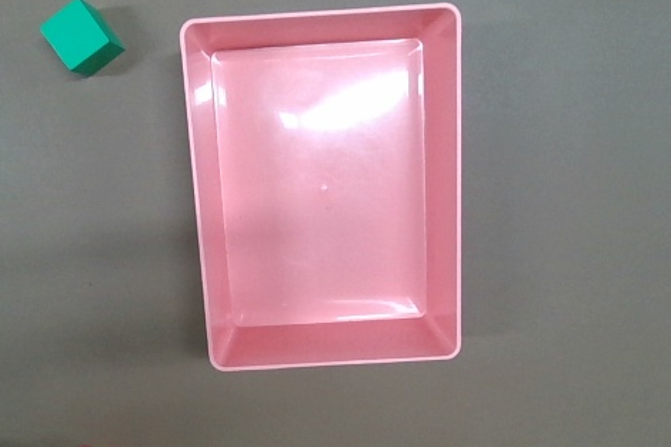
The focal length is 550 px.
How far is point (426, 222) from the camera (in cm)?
60.1
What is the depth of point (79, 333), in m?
0.633
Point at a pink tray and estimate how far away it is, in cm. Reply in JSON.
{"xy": [324, 113], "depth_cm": 58.0}
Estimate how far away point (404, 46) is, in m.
0.565
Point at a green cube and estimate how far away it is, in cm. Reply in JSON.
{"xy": [83, 40], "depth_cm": 52.2}
